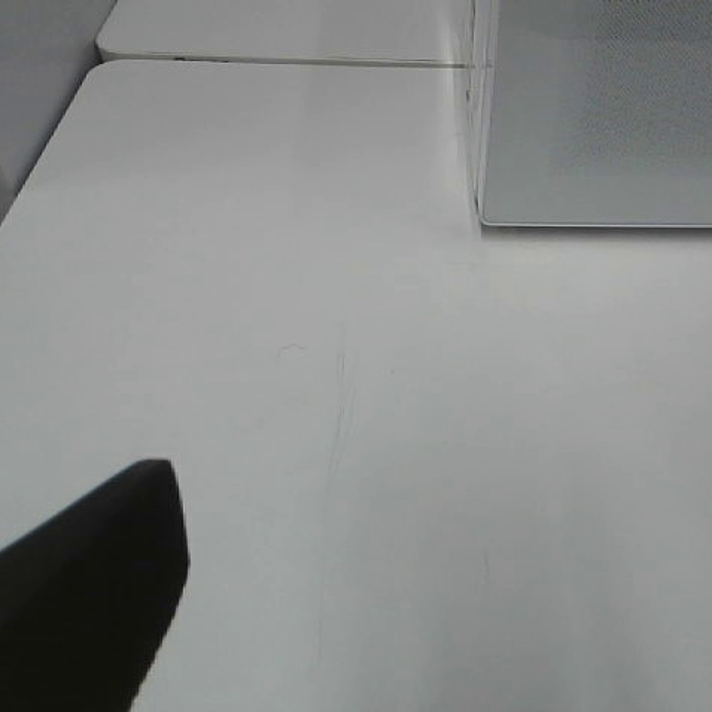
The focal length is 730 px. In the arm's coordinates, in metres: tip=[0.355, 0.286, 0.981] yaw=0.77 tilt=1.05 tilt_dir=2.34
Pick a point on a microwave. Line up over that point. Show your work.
Microwave: pixel (706, 119)
Going straight down, the gripper lands: below the image
Error right in the image ≈ 0.153 m
Error up in the image ≈ 0.335 m
Image right, in the arm's axes = (cos(yaw), sin(yaw)) = (cos(0.77), sin(0.77)) = (0.718, 0.696)
Image up, in the arm's axes = (-sin(yaw), cos(yaw)) = (-0.696, 0.718)
Move = error right × image right + error up × image up = 0.153 × (0.718, 0.696) + 0.335 × (-0.696, 0.718) = (-0.123, 0.347) m
New position = tip + move = (0.355, 0.286) + (-0.123, 0.347) = (0.232, 0.633) m
Distance to move = √((-0.123)² + 0.347²) = 0.368 m
Already lined up (within 0.02 m)? 0.368 ≥ 0.02, so no
